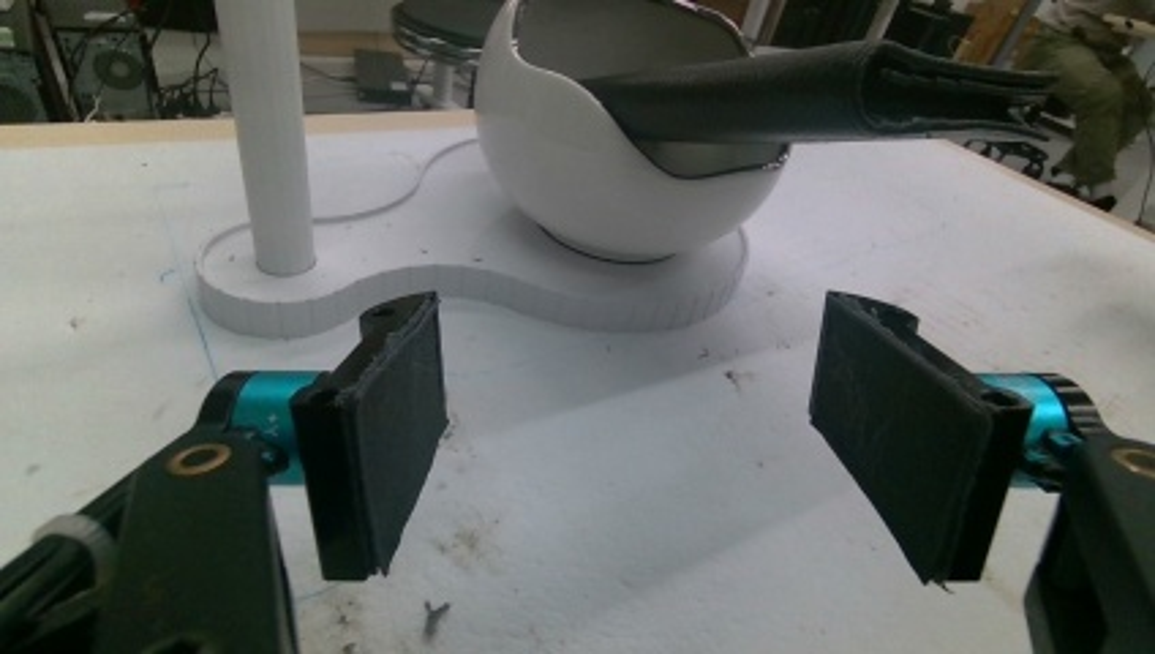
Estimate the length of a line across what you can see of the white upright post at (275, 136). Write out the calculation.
Actual span ≈ 1.9 cm
Edge pixels: (238, 140), (303, 134)
Span in the image = √((303 − 238)² + (140 − 134)²) = 65 px
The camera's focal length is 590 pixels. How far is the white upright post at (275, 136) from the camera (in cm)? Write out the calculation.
Depth = focal length × actual span / span in the image = 590 × 1.9 / 65 = 17.2 cm
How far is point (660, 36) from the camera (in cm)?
28.2
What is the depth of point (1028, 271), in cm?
38.6
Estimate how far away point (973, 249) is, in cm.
39.4
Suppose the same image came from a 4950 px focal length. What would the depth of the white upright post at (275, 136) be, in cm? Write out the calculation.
Depth = focal length × actual span / span in the image = 4950 × 1.9 / 65 = 144.7 cm
